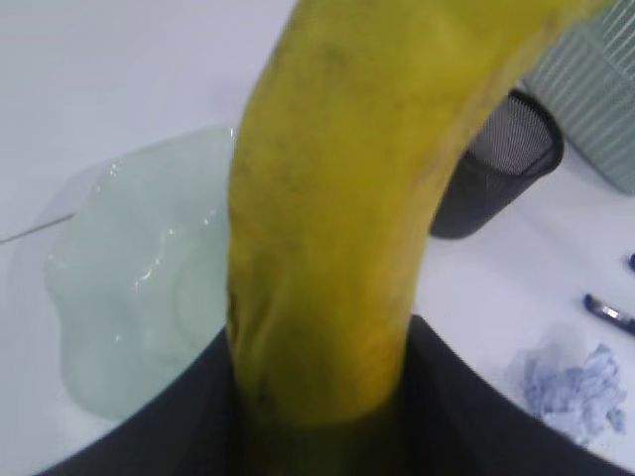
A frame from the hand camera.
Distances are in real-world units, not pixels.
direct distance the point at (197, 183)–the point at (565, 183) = 33.0 cm
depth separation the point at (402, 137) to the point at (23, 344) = 23.5 cm
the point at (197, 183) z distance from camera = 34.2 cm
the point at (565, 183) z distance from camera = 45.2 cm
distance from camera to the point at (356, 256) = 7.0 cm
